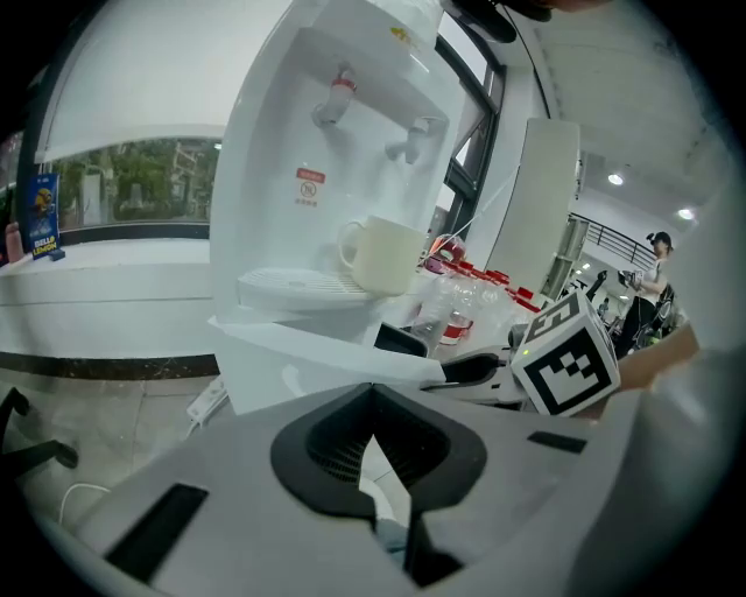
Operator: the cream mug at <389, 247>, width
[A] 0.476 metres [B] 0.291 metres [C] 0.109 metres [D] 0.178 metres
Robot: [C] 0.109 metres
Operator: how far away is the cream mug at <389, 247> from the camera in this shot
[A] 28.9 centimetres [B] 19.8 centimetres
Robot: [B] 19.8 centimetres
